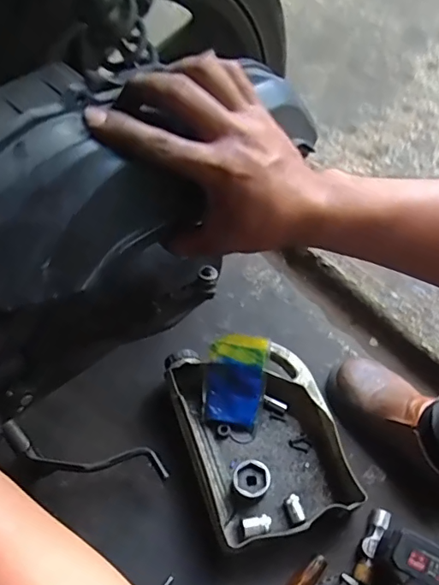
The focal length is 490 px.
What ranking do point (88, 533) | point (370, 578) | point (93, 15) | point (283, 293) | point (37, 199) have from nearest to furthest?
1. point (37, 199)
2. point (93, 15)
3. point (370, 578)
4. point (88, 533)
5. point (283, 293)

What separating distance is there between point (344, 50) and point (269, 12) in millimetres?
841

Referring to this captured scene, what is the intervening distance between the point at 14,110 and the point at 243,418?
51.9 cm

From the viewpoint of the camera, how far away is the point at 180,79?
34.3 centimetres

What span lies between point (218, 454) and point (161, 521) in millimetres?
130

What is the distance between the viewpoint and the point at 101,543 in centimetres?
65.5

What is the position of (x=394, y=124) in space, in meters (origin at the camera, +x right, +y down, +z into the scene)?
(0.402, -0.369, 1.208)

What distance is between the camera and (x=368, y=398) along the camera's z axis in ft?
2.384

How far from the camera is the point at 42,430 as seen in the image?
75.9 cm

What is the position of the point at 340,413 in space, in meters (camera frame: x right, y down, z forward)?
(0.193, 0.197, 0.761)

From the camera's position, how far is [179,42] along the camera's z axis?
0.672 metres

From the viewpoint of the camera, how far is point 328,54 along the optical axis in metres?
1.341

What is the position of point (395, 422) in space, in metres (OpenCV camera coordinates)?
(0.250, 0.187, 0.672)

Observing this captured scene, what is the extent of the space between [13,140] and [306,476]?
591 millimetres

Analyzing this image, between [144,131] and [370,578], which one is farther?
[370,578]

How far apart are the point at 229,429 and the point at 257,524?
0.156 metres

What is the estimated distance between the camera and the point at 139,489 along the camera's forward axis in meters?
0.708

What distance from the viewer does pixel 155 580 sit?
625mm

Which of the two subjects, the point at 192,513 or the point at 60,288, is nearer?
the point at 60,288

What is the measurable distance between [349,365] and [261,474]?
226 mm

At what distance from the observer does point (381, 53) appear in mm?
1367

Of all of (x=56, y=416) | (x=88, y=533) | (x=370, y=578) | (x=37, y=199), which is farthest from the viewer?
(x=56, y=416)

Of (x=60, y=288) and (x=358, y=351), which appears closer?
(x=60, y=288)
